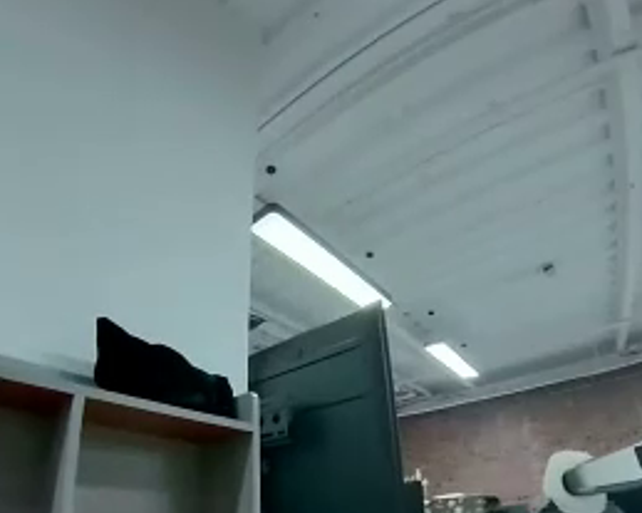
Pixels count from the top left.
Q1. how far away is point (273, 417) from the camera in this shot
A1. Maybe 97.7cm.

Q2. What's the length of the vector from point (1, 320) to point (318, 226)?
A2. The distance is about 223.8cm.

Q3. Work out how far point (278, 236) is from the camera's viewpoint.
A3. It's 195.8cm away.

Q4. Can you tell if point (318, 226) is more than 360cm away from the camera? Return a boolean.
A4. False

